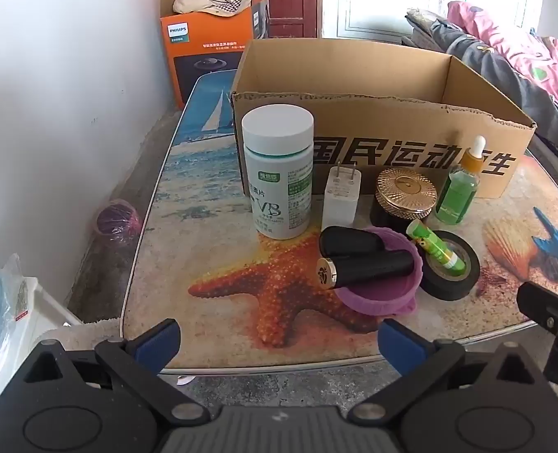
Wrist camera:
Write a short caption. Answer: Small items on a beach-print table
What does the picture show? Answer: A gripper reaches toward a table with a beach-themed cover, holding a white bottle, a dropper bottle, a jar, rolls of tape and an open cardboard box.
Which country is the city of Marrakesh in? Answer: Morocco
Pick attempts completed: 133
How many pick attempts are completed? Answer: 133 pick attempts have been completed.
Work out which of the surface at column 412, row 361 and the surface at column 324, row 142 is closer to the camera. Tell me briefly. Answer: That's the surface at column 412, row 361.
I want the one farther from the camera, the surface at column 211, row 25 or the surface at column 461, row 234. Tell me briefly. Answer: The surface at column 211, row 25, I'd say.
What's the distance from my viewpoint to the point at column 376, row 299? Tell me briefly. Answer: Around 22.0 cm.
